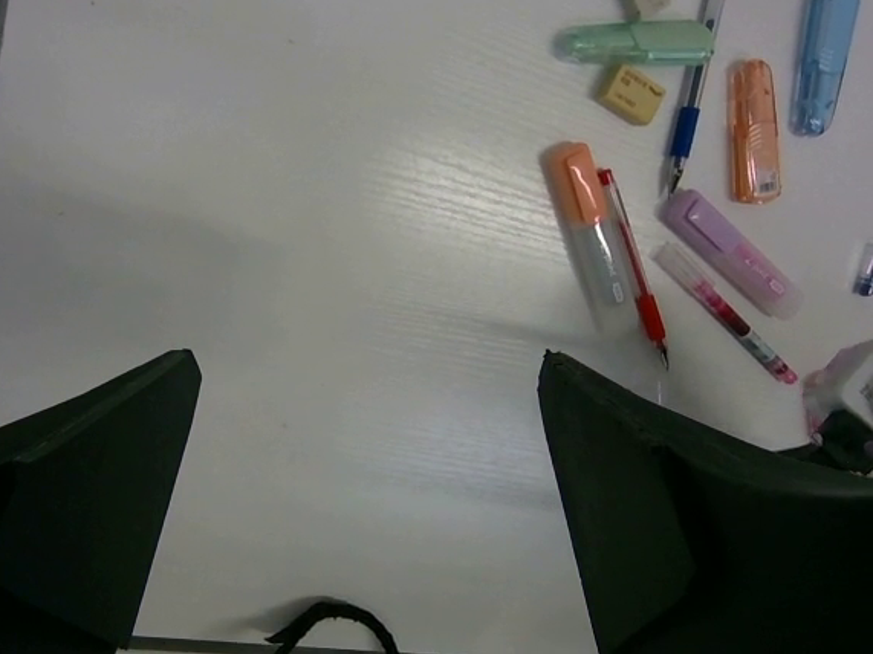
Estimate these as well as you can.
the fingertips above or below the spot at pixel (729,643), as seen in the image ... above
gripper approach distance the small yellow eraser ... 214 millimetres
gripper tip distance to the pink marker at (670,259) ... 287 millimetres
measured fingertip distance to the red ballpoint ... 273 millimetres
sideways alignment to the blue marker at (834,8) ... right: 269 millimetres
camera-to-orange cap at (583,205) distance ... 335 millimetres
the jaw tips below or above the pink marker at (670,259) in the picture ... below
